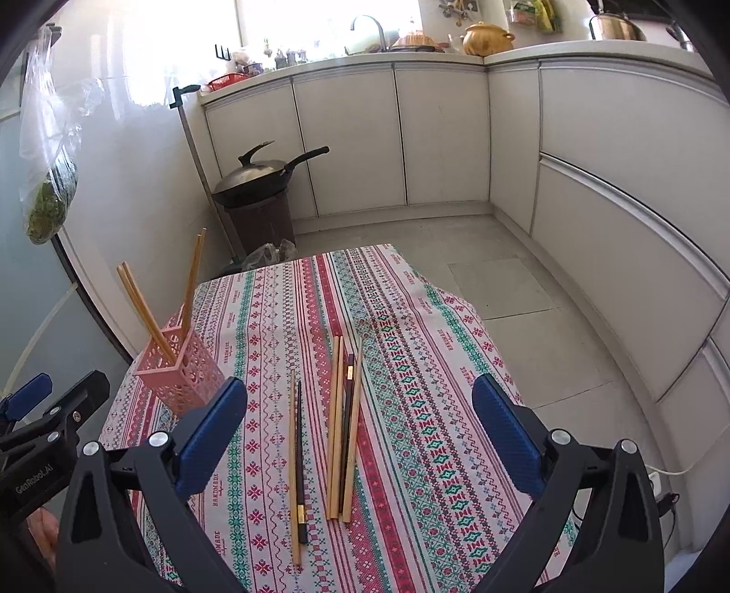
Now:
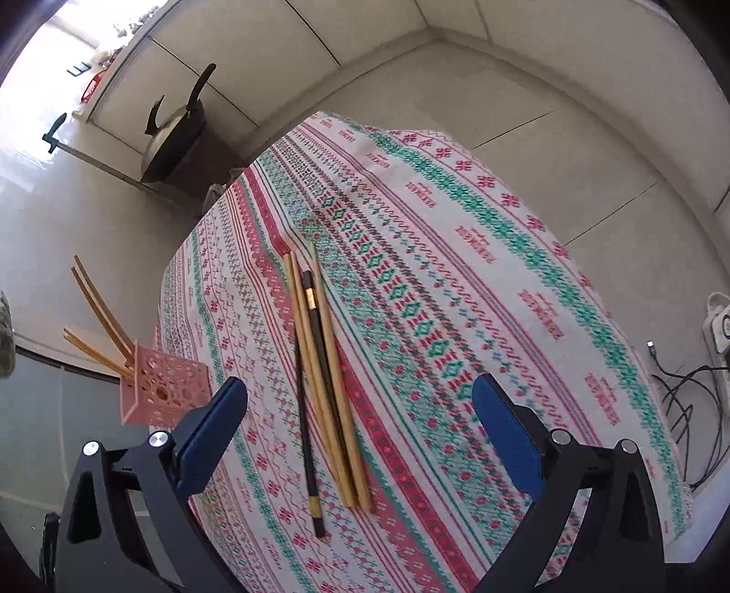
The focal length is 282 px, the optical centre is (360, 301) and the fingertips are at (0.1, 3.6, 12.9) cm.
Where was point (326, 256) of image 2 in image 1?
[369, 351]
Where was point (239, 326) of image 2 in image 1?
[275, 365]
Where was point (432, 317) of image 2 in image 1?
[430, 412]
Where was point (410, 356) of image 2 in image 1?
[409, 430]
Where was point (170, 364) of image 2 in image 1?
[205, 359]
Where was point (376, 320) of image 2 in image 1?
[393, 402]
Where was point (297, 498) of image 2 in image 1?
[277, 505]
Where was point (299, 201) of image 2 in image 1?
[361, 305]
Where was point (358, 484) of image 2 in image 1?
[345, 503]
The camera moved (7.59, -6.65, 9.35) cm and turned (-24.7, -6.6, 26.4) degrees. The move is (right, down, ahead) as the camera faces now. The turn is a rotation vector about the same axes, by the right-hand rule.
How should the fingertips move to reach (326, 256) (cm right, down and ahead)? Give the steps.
Match in image 1: (369, 351)
Lens distortion: small
With the camera's turn undone = (369, 351) rotated by (24.7, 6.6, -26.4) degrees = (395, 214)
Shift in x = 395 - 326 = 69 px
Pixels from centre = 395 - 360 = 35 px
Depth = (focal length * move right - pixels from centre * move ahead) / shift = (282 * 7.59 - 35 * 9.35) / 69 = (2140.38 - 327.25) / 69 = 1813.13 / 69 = 26.3 cm
Right of the camera = (x - centre x) * depth / focal length = (326 - 360) * 26.3 / 282 = -3.2 cm
Down from the camera = (y - centre y) * depth / focal length = (256 - 301) * 26.3 / 282 = -4.2 cm
Offset = (right, down, depth) - fingertips = (-3.2, -4.2, 26.3) - (0.1, 3.6, 12.9) = (-3.3, -7.8, 13.4) cm
Between the fingers? no
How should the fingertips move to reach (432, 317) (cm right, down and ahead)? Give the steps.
Match in image 1: (430, 412)
Lens distortion: too large to triangulate
Depth: about 19.3 cm
Right of the camera: about 5.1 cm
Down from the camera: about 1.1 cm
Offset = (right, down, depth) - fingertips = (5.1, 1.1, 19.3) - (0.1, 3.6, 12.9) = (5.0, -2.5, 6.4) cm
Between the fingers? no
